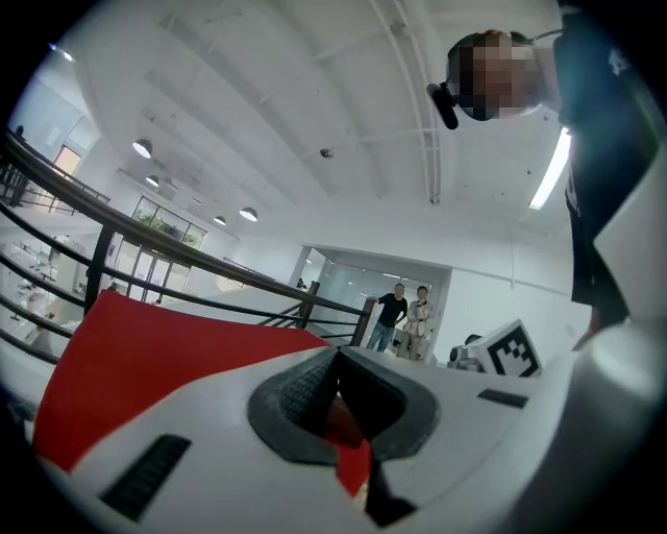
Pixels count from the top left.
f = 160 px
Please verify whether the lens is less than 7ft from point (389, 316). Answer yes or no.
No.
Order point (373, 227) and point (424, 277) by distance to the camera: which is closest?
point (373, 227)
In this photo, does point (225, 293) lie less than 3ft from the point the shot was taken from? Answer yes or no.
No.
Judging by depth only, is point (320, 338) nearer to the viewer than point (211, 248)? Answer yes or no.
Yes.
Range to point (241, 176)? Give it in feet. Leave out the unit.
14.0
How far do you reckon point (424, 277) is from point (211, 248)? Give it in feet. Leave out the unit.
26.6
